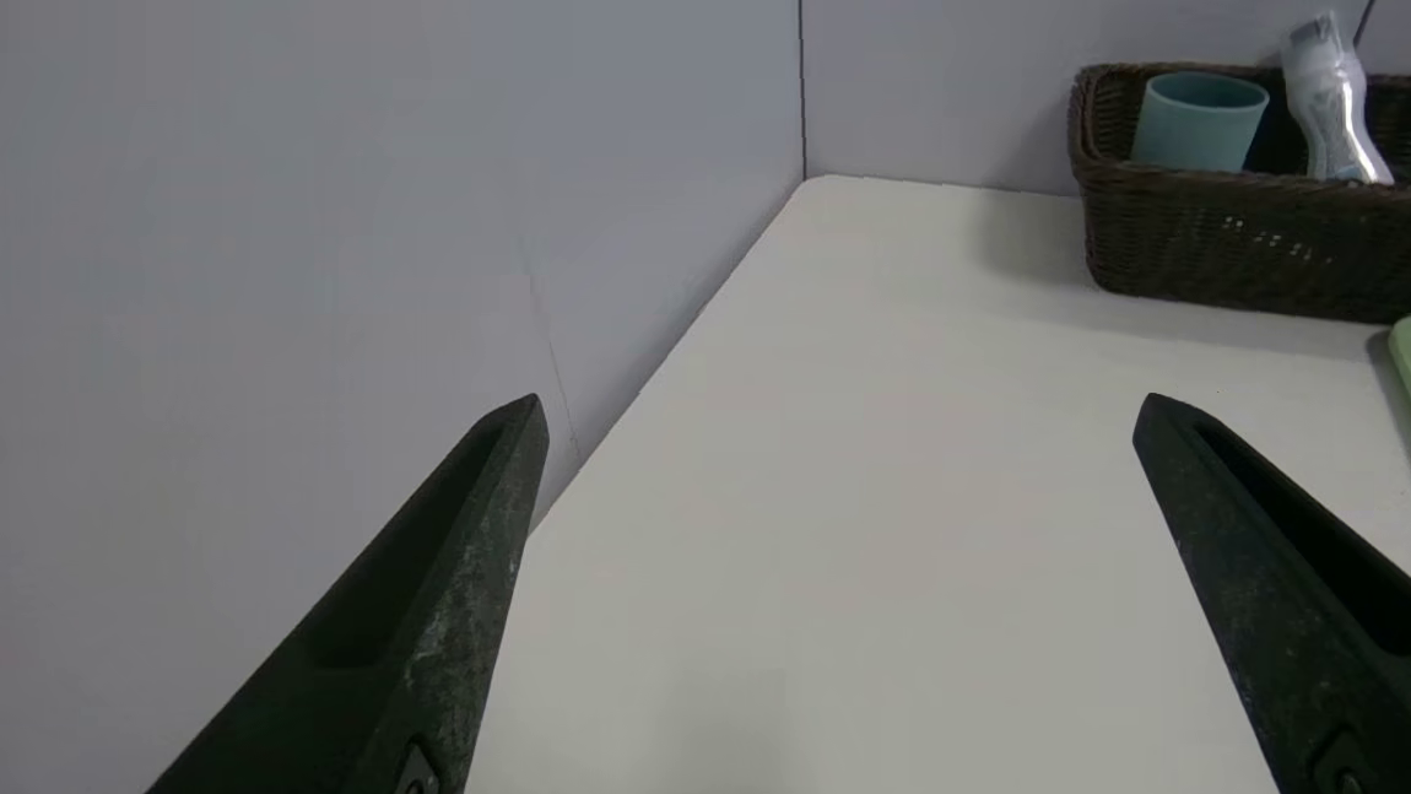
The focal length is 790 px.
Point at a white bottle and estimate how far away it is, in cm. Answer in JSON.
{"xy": [1328, 84], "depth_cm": 52.1}
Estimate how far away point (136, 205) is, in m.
0.209
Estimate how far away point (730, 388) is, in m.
0.481
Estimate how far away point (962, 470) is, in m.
0.415
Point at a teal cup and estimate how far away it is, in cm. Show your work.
Pixel: (1203, 130)
Endpoints: (1140, 110), (1254, 133)
Size in the image = sqrt((1254 - 1140)^2 + (133 - 110)^2) = 116 px
Physical size ≈ 7.1 cm
Depth = focal length * physical size / size in the image = 790 * 7.1 / 116 = 48.4 cm
